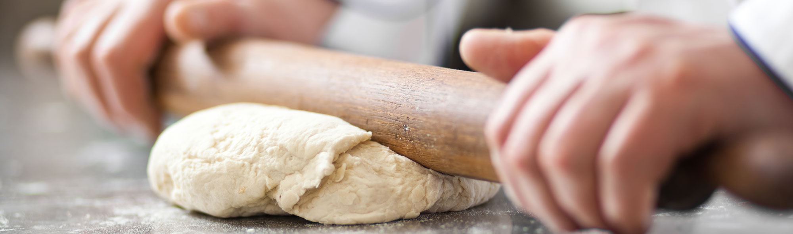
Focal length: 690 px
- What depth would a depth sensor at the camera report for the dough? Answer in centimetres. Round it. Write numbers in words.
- Thirty centimetres
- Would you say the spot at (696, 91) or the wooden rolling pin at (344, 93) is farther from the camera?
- The wooden rolling pin at (344, 93)
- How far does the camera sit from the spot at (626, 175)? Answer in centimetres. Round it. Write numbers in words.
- Twenty centimetres
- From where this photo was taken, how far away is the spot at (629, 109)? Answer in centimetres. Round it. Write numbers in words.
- Twenty centimetres
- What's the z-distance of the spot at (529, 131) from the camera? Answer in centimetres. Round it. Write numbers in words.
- Twenty-one centimetres
